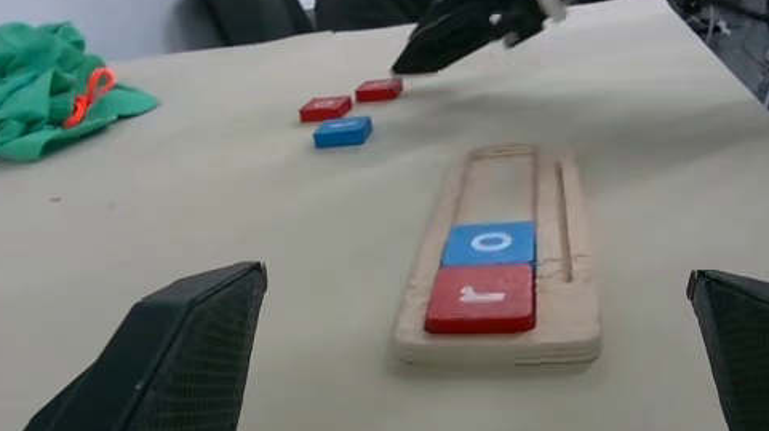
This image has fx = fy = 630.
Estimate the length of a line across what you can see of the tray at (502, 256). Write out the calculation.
Real size: about 5.8 cm
Endpoints: (419, 256), (592, 256)
Size in pixels = 592 - 419 = 173 px
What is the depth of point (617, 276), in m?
0.205
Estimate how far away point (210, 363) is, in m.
0.077
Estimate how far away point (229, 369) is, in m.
0.086
